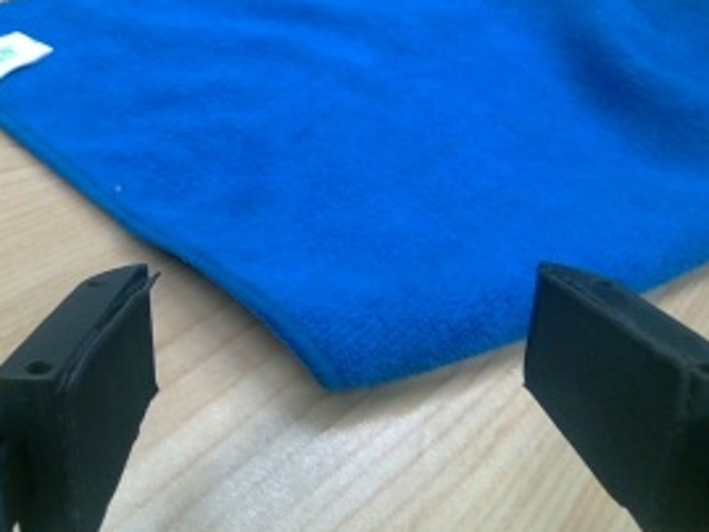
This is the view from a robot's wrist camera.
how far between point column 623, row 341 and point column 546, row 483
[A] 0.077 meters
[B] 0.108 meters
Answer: A
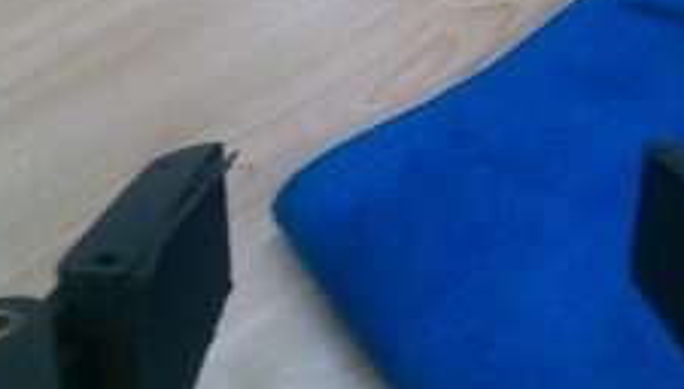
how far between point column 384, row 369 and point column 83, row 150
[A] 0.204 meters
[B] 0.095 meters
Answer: B
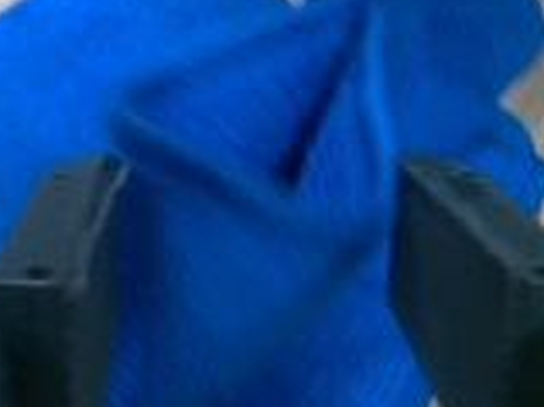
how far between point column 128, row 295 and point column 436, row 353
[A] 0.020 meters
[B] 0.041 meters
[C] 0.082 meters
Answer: B
